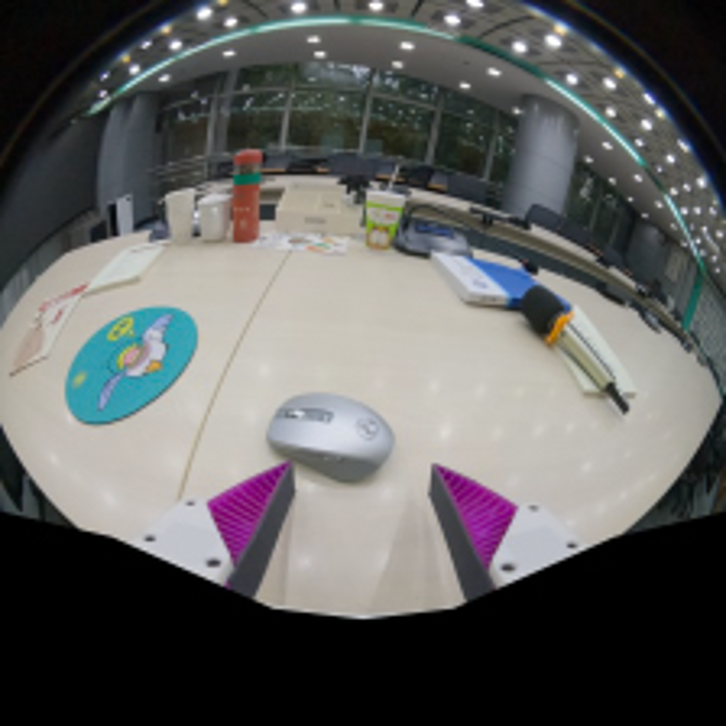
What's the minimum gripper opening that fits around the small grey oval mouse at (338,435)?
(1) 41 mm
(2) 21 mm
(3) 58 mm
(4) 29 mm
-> (3)
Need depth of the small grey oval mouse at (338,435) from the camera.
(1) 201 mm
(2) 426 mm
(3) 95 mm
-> (1)
